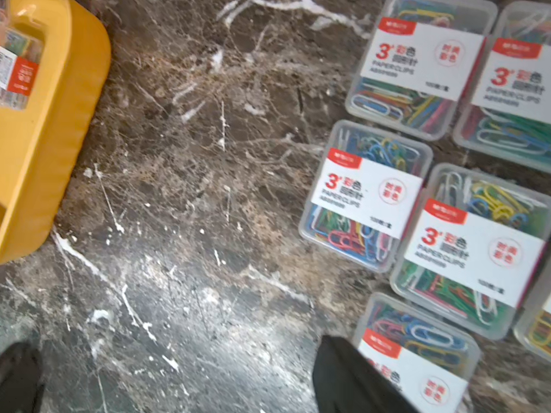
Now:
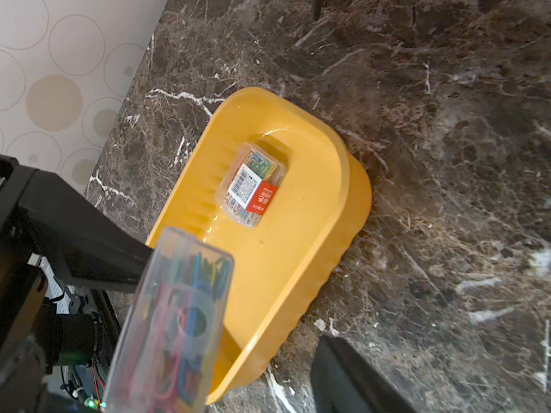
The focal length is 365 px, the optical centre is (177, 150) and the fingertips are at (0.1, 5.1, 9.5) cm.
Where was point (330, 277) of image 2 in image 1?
[89, 128]
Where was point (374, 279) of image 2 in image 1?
[121, 117]
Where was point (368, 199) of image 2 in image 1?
[107, 50]
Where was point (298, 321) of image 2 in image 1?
[68, 175]
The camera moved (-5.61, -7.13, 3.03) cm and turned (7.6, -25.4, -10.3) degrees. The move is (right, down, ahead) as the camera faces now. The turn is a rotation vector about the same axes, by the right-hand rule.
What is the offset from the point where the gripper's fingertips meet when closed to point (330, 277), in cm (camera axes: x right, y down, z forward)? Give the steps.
Same point in image 1: (89, 128)
Lens distortion: small, but non-square pixels can throw off triangulation
Estimated depth ≈ 30.3 cm
Right of the camera ≈ 12.7 cm
Down from the camera ≈ 9.8 cm
Offset = (right, down, depth) − fingertips = (12.7, 9.8, 30.3) − (0.1, 5.1, 9.5) = (12.6, 4.7, 20.8) cm
Is that point where the fingertips would close? no
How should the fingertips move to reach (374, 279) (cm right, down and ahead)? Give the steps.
Same point in image 1: (121, 117)
Lens distortion: small, but non-square pixels can throw off triangulation
Estimated depth ≈ 27.7 cm
Right of the camera ≈ 15.0 cm
Down from the camera ≈ 9.2 cm
Offset = (right, down, depth) − fingertips = (15.0, 9.2, 27.7) − (0.1, 5.1, 9.5) = (14.9, 4.1, 18.2) cm
Is that point where the fingertips would close? no
